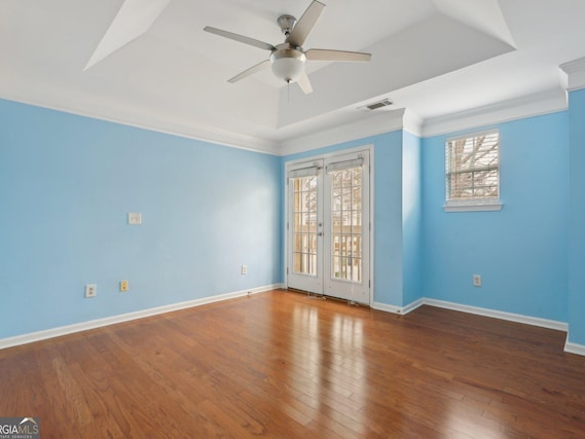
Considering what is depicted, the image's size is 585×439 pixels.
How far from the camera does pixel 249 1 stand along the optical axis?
8.18 feet

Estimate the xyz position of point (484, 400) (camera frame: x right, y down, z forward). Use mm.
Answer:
(1277, 1200, 1921)

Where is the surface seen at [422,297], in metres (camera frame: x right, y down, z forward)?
(1.83, 1.10, 4.11)

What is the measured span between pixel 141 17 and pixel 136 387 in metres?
2.91

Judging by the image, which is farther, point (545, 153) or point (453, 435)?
point (545, 153)

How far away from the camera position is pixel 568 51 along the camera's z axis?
92.7 inches

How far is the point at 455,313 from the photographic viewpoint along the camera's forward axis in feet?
12.2

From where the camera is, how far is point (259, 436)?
164 centimetres

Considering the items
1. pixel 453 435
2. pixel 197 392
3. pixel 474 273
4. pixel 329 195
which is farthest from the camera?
pixel 329 195

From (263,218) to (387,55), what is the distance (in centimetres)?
298

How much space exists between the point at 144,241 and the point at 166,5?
97.6 inches

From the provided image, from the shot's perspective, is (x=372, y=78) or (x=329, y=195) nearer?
(x=372, y=78)

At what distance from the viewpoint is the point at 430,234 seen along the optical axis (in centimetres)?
406

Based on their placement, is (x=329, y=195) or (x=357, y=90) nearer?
(x=357, y=90)

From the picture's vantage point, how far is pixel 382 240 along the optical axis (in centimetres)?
391

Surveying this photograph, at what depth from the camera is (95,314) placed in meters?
3.32

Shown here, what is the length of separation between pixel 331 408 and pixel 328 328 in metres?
1.39

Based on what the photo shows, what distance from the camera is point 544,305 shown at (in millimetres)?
3166

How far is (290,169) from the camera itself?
5.11 meters

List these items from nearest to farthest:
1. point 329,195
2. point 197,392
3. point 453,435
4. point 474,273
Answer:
point 453,435 → point 197,392 → point 474,273 → point 329,195

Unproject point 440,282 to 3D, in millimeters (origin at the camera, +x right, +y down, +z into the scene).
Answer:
(2022, 855, 3973)

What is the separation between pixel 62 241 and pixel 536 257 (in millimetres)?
5079

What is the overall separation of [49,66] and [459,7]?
3.59 meters
